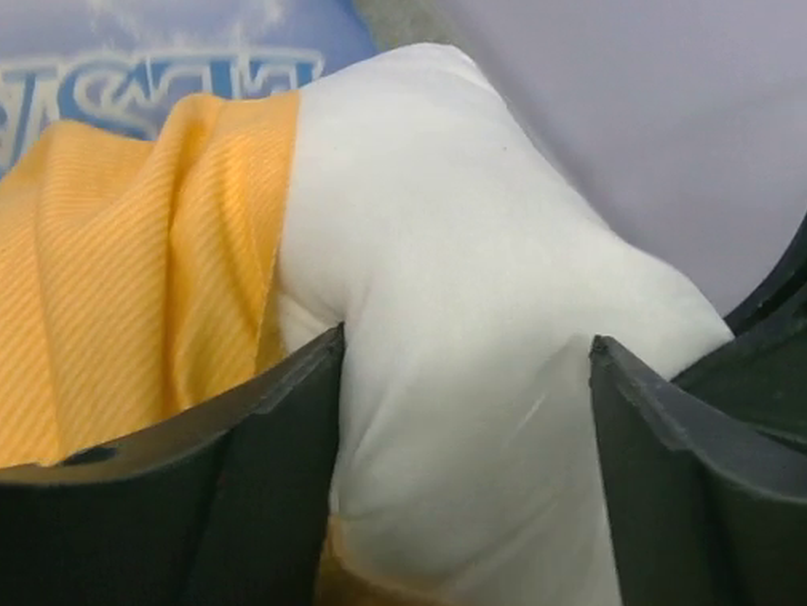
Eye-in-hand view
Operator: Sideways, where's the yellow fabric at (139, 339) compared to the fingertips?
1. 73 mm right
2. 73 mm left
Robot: 2. 73 mm left
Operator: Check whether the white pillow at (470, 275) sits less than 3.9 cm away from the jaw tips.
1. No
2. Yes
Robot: 2. Yes
